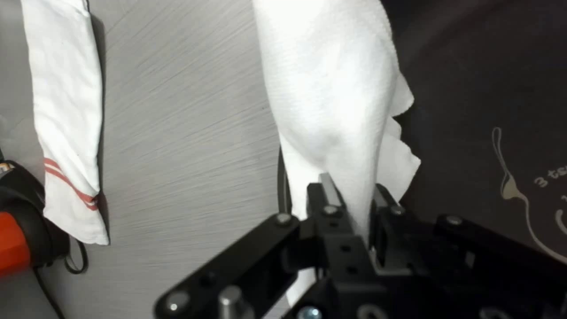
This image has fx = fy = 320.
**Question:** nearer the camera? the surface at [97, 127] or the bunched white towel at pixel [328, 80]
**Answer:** bunched white towel at pixel [328, 80]

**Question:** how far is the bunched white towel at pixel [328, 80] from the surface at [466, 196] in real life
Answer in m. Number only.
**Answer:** 0.128

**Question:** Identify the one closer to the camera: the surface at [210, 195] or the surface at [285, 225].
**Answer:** surface at [285, 225]

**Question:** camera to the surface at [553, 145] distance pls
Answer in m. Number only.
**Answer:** 0.173

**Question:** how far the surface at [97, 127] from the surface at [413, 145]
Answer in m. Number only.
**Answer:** 0.373

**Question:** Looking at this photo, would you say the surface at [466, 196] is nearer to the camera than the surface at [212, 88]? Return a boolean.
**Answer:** true

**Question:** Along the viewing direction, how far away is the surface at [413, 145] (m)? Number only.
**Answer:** 0.211

